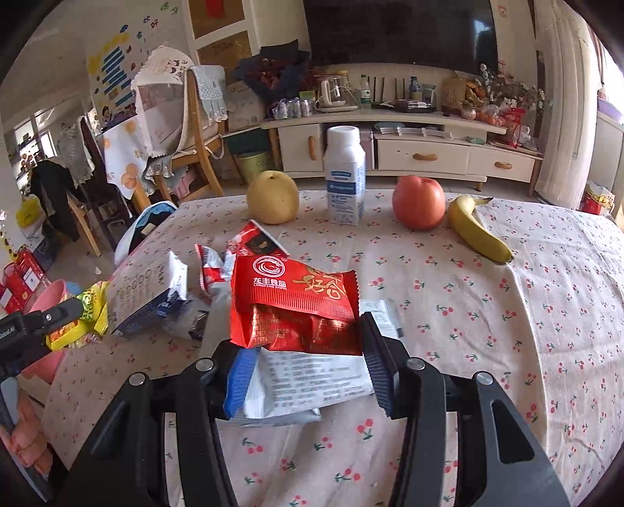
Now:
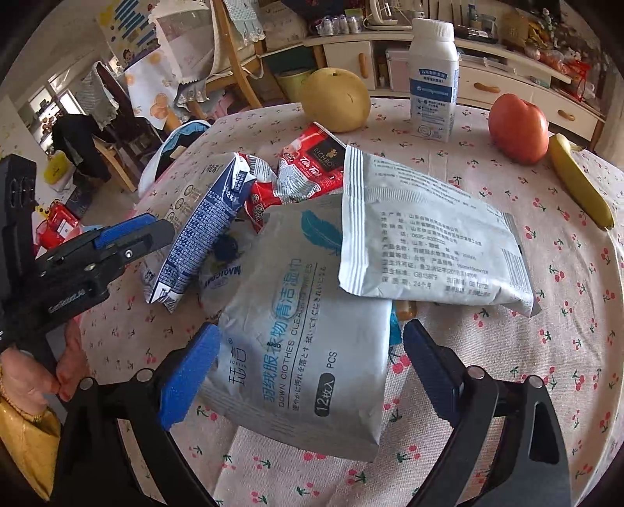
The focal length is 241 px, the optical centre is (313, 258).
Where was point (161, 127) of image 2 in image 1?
[129, 197]
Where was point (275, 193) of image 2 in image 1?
[222, 276]
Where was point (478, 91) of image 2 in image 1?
[417, 161]
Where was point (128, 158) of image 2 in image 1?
[95, 221]
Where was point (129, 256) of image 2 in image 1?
moved
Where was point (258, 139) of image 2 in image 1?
[214, 227]
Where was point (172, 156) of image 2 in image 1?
[143, 232]
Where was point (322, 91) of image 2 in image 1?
[260, 193]
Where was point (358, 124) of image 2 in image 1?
[289, 217]
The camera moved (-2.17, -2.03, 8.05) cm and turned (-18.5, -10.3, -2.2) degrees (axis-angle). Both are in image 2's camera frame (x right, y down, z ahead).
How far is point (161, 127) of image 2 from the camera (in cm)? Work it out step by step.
Match in image 1: (129, 197)
Lens distortion: too large to triangulate
Estimated depth ≈ 97.0 cm
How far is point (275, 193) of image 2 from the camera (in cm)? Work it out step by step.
Match in image 1: (222, 276)
Lens distortion: small
With the camera's turn undone = (222, 276) rotated by (18.5, 10.3, 2.2) degrees = (268, 195)
Parallax in x = 268 − 275 = -7 px, too small to triangulate
Estimated depth ≈ 18.3 cm
